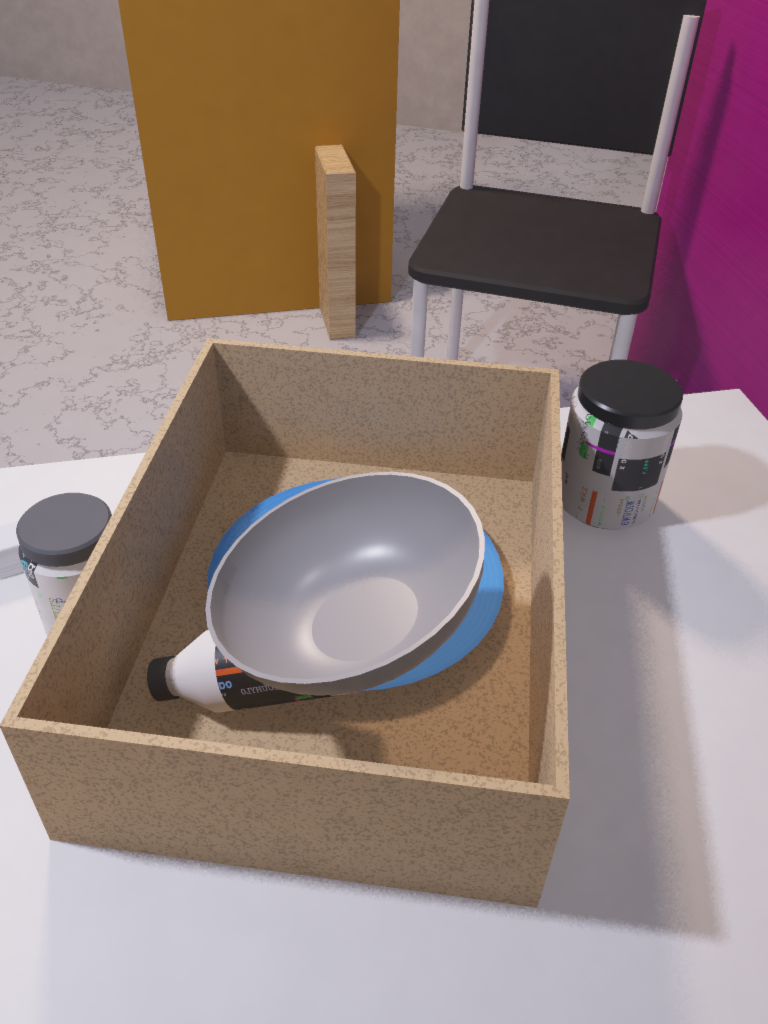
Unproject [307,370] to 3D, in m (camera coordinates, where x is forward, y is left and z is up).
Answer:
(0.776, 0.066, 0.122)

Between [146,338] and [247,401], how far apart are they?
161.5 cm

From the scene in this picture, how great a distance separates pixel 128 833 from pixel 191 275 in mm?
1963

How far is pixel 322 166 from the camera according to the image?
207.3 cm

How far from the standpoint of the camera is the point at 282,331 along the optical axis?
2347 millimetres

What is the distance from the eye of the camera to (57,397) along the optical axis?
210.3cm

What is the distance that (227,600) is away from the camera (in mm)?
567

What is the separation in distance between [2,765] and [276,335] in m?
1.844

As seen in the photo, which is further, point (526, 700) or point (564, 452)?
point (564, 452)

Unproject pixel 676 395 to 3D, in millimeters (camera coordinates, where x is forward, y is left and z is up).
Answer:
(721, -234, 93)

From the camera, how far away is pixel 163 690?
613mm

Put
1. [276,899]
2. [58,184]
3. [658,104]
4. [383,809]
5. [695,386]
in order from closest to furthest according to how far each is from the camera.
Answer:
[383,809] < [276,899] < [658,104] < [695,386] < [58,184]

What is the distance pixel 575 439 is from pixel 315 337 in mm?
1666

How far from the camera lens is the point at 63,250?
266.6 cm

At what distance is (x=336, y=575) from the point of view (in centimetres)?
60.4

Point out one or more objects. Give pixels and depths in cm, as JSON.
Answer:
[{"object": "jar", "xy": [619, 443], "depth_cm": 71.5}]

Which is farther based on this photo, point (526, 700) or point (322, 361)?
point (322, 361)

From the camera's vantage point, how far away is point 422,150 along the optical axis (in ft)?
10.939
